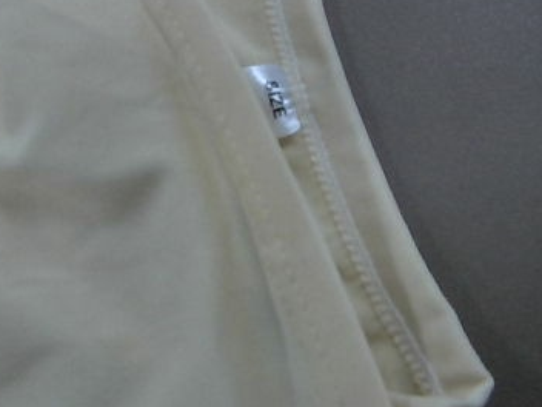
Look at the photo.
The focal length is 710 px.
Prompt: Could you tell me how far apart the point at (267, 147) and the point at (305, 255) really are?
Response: ~0.029 m

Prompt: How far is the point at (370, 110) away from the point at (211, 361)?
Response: ~0.074 m

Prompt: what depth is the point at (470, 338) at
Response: ~0.171 m

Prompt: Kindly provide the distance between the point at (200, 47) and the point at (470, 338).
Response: ~0.100 m

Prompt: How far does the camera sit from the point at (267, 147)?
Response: ~0.180 m

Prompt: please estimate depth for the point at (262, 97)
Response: ~0.187 m

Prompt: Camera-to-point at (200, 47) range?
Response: ~0.187 m

